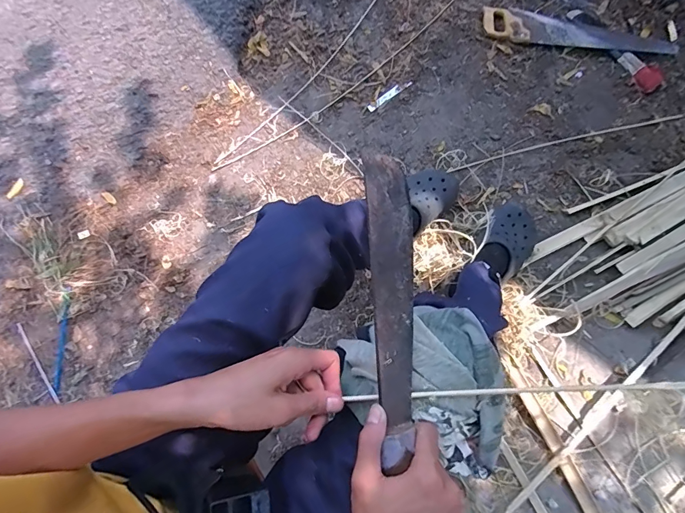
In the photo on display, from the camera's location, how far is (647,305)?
0.903 metres

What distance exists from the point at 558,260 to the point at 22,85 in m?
1.474

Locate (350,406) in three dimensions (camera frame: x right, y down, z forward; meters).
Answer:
(0.008, 0.158, 0.422)

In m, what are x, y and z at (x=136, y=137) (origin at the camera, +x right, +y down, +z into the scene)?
(-0.540, -0.313, 1.058)

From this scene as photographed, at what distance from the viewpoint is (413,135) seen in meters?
1.096

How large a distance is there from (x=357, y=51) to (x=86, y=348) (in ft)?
3.479

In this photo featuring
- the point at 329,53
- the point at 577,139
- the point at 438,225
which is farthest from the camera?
the point at 329,53

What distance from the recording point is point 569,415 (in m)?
0.832

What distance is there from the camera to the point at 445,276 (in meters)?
0.909

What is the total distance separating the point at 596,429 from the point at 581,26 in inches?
43.16

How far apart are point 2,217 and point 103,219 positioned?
232mm

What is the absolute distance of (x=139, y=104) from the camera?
1073 millimetres

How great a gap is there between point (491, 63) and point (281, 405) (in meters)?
1.173

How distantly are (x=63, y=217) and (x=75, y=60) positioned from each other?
0.463 m

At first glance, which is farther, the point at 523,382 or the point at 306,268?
the point at 523,382

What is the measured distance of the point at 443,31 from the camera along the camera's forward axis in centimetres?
120.4

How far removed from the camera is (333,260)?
1.455ft

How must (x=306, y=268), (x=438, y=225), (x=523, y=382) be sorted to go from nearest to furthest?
1. (x=306, y=268)
2. (x=523, y=382)
3. (x=438, y=225)

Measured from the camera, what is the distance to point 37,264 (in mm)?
952

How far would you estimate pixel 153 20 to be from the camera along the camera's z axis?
3.749ft

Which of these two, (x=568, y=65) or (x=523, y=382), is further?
(x=568, y=65)

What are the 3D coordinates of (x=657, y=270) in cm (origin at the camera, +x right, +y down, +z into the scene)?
(71.3, 3.1, 91.2)

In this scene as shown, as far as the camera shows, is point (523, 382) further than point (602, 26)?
No
